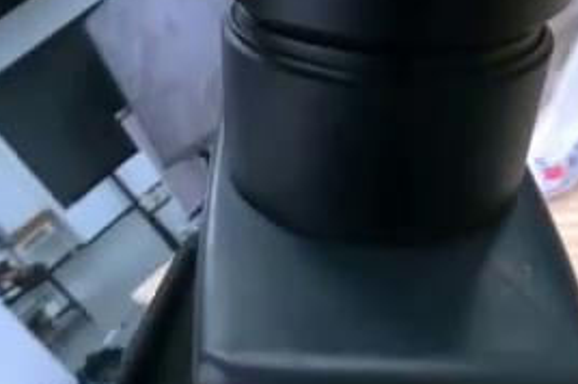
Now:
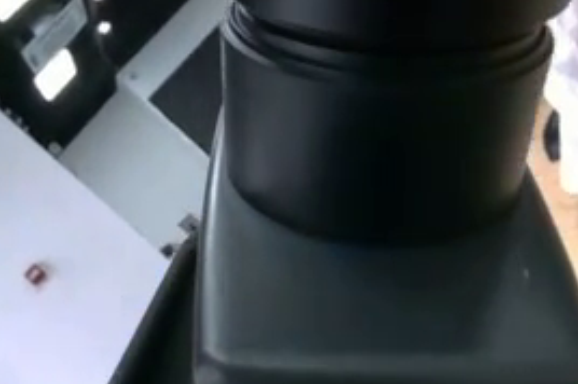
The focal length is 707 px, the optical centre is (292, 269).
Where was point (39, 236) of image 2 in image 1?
out of view
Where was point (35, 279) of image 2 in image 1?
out of view
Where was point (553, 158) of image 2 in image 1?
hidden
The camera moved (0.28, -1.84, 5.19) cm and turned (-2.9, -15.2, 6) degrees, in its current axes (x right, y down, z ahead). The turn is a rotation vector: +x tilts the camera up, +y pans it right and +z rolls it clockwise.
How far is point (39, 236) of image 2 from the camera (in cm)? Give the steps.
Same point in image 1: out of view, so can't triangulate
Depth by eye ≈ 374.4 cm
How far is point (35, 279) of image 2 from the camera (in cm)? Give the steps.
Same point in image 1: out of view, so can't triangulate
Depth by eye ≈ 373.5 cm
